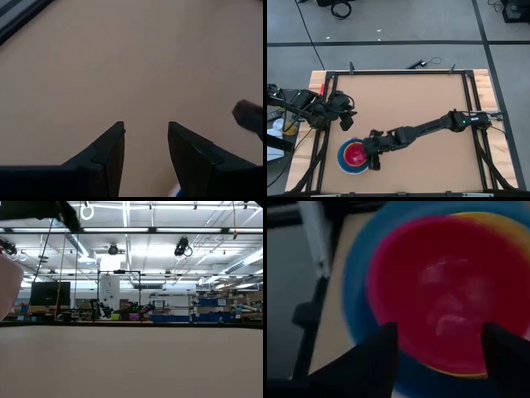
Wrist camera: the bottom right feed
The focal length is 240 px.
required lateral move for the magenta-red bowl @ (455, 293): Right.
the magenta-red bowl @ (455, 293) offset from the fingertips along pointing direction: 0.054 m.
